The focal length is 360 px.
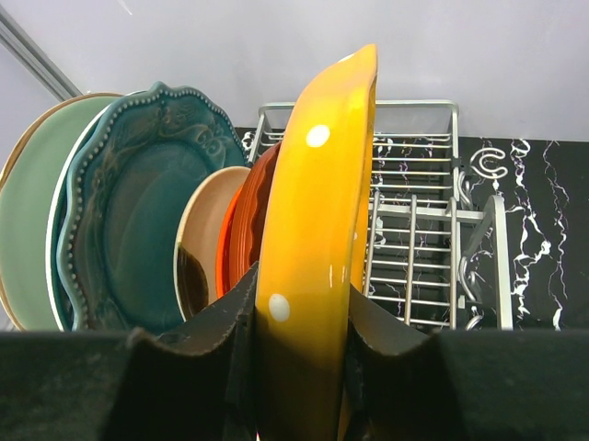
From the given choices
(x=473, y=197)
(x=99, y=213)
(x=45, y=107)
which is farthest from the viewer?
(x=45, y=107)

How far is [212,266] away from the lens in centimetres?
24.9

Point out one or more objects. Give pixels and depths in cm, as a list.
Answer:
- orange dotted plate (313,184): 9.3 cm
- red-orange plate (244,230): 18.1 cm
- teal plate (138,211): 22.1 cm
- cream plate (198,248): 24.0 cm
- mint green plate (28,211): 18.9 cm

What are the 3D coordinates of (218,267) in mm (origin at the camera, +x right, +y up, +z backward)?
(-46, -25, -208)

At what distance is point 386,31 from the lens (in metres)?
0.45

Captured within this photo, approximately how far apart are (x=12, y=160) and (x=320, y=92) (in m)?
0.18

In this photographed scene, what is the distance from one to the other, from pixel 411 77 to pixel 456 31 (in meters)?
0.09

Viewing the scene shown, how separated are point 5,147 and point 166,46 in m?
0.32

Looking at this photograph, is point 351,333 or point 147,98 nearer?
point 351,333

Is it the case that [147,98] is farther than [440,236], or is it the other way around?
[440,236]

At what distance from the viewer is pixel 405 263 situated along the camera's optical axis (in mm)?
497

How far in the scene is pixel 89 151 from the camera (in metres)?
0.17

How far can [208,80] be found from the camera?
0.59m

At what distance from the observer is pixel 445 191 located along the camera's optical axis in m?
0.54

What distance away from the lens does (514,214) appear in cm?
50.6

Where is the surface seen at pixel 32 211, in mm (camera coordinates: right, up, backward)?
(-142, 7, -190)

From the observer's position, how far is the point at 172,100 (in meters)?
0.22

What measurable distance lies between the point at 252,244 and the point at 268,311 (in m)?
0.09
